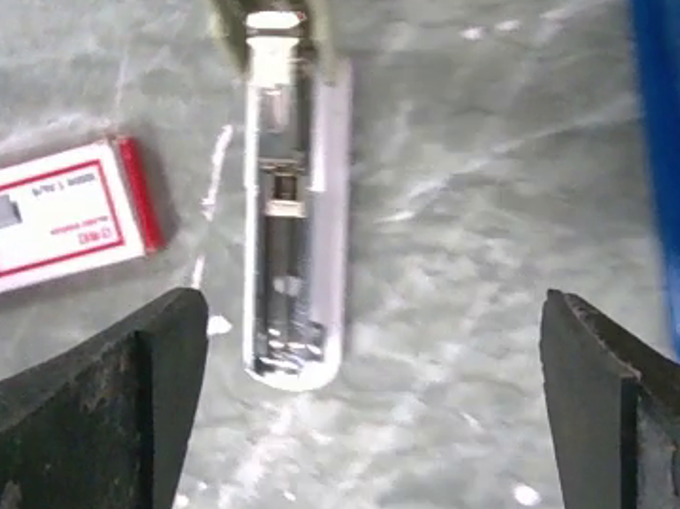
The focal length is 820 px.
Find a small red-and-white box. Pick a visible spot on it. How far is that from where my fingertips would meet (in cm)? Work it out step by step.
Where the fingertips would meet: pixel (371, 315), depth ≈ 14.9 cm
Small red-and-white box: pixel (29, 224), depth ≈ 24.8 cm
Ahead = object depth - fingertip depth = 24.8 - 14.9 = 9.9 cm
Right of the fingertips ≈ -10.7 cm
Down from the fingertips ≈ -1.5 cm
Total distance = √(ahead² + right² + down²) = √(9.9² + (-10.7)² + (-1.5)²) = 14.7 cm
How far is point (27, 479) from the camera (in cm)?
8.4
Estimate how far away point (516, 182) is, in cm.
25.2
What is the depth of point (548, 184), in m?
0.251
